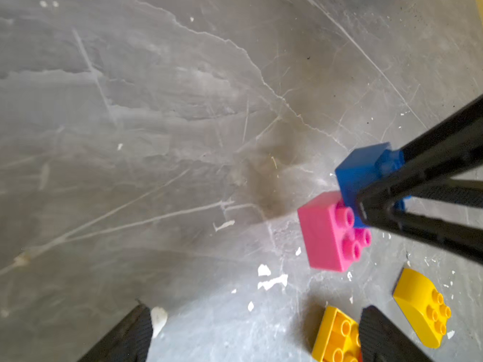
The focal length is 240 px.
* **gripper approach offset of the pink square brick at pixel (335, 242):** 28 mm
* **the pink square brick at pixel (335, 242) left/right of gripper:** right
